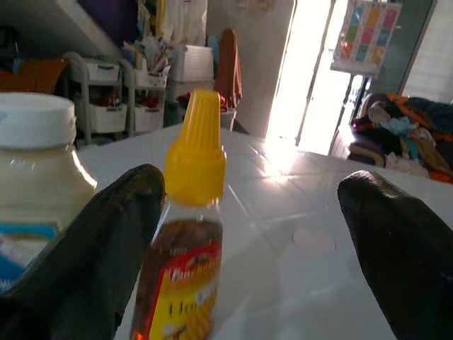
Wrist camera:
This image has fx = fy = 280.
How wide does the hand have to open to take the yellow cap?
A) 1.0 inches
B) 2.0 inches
A)
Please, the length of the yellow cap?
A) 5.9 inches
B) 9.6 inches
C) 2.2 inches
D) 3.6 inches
C)
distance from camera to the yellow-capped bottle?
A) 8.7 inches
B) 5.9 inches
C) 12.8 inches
B)
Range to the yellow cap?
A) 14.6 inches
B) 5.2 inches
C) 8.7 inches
B)
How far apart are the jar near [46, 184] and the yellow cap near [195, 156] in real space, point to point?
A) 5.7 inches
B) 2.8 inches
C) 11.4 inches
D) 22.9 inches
B)
